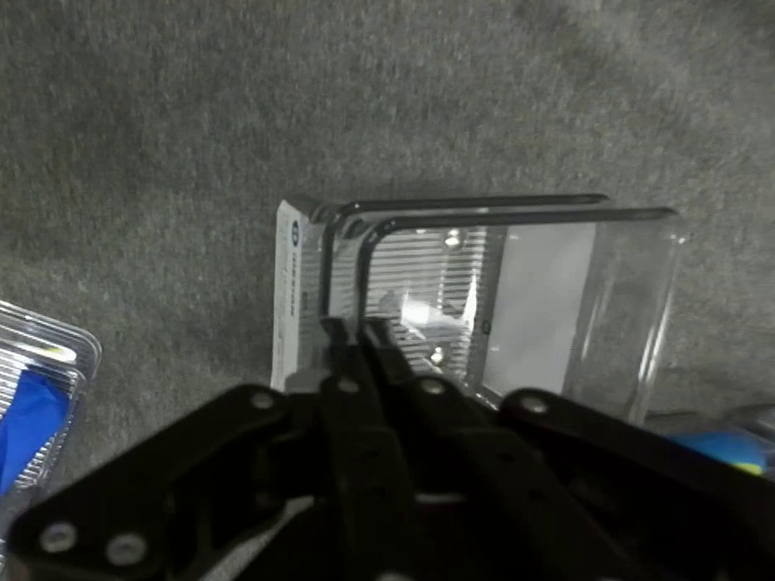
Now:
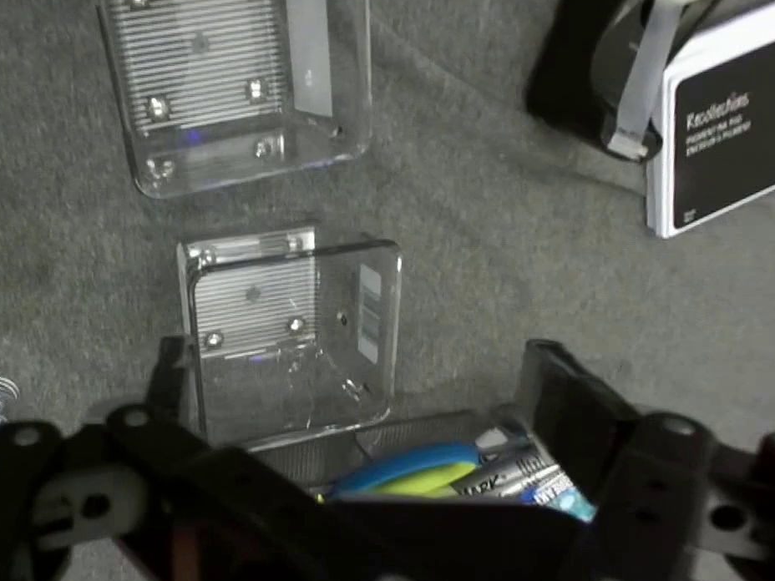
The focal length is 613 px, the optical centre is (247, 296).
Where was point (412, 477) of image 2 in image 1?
hidden
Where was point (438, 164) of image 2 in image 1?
[670, 50]
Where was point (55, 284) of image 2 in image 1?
[148, 205]
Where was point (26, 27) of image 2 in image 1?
out of view
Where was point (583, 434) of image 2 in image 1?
on the gripper
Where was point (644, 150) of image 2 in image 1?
out of view
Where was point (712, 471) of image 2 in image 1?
on the gripper
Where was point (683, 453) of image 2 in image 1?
on the gripper
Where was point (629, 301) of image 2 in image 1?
out of view
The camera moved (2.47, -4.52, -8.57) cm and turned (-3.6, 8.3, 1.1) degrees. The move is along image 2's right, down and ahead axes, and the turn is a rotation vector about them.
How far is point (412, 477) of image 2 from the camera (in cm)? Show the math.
Same point in image 1: hidden, so can't triangulate
Estimated depth ≈ 33.5 cm
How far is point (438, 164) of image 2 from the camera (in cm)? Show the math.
Same point in image 1: (670, 50)
Lens distortion: small
Corrected for the turn = (670, 50) rotated by (3.6, -8.3, -1.1) degrees = (554, 20)
Parallax in y = 20 - 164 = -144 px
Pixels from centre = 20 - 296 = -276 px
Depth = (focal length * move down - pixels from centre * move ahead) / parallax = (613 * (-4.52) - (-276) * (-8.57)) / (-144) = (-2770.76 - 2365.32) / (-144) = -5136.08 / (-144) = 35.7 cm
